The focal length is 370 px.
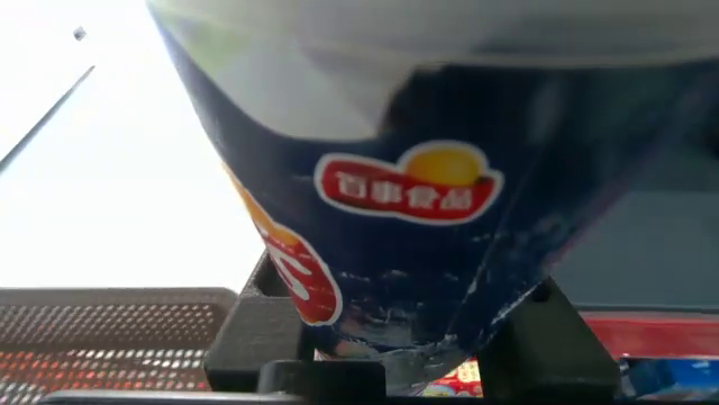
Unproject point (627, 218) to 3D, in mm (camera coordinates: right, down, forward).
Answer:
(273, 13, 369)

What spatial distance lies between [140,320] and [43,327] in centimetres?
10.3

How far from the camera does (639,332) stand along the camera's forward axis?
0.991ft

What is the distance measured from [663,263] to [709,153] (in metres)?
0.212

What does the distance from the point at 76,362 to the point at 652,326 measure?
0.560 meters

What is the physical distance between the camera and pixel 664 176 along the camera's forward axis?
0.412m

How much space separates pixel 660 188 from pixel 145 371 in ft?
1.965

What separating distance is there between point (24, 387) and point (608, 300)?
57.3cm

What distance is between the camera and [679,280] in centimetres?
32.2

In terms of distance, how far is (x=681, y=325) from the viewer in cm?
29.7

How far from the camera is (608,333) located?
302 mm

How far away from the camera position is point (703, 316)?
0.970 ft

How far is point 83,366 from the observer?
0.391 meters

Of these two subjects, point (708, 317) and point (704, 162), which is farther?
point (704, 162)

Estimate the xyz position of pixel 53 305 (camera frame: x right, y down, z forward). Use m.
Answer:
(-0.307, 0.099, 0.363)

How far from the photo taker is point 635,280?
0.322 m

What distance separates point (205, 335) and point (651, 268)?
1.477ft

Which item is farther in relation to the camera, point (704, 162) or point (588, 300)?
point (704, 162)

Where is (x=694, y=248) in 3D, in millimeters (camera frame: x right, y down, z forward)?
(322, 40, 346)

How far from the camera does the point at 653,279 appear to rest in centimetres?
32.2
